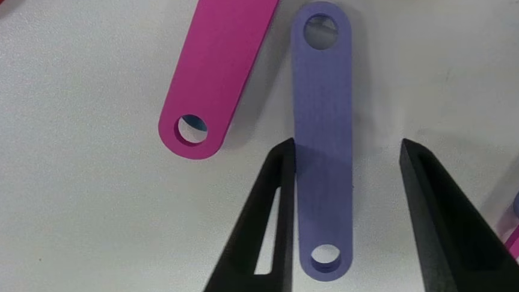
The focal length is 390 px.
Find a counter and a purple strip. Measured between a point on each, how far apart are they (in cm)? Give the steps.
Counter: pixel (58, 223), depth ≈ 13.4 cm
Purple strip: pixel (323, 132), depth ≈ 11.9 cm
Difference across the image ≈ 9.7 cm
Depth difference = 13.4 − 11.9 = 1.5 cm
Distance = √(difference across the image² + depth difference²) = √(9.7² + 1.5²) = 9.8 cm
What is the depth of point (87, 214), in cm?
13.4
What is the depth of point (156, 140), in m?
0.13
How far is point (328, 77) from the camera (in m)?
0.12
